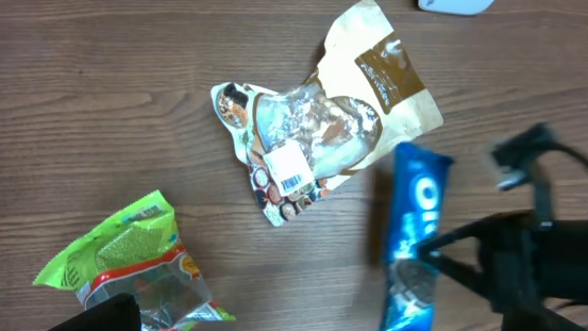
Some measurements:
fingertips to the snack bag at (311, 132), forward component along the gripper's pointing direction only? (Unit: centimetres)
That'd be 26.4cm.
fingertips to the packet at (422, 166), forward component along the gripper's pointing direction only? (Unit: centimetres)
That'd be 23.2cm.
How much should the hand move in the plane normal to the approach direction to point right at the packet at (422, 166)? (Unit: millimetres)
To center the packet at (422, 166) on the tool axis, the gripper moves 100mm right and 49mm down.
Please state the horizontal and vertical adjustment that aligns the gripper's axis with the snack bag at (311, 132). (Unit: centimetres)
To line the gripper up with the snack bag at (311, 132) in its own frame, it should move 0.5cm left and 2.5cm down.
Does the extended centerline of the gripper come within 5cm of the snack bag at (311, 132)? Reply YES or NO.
YES.
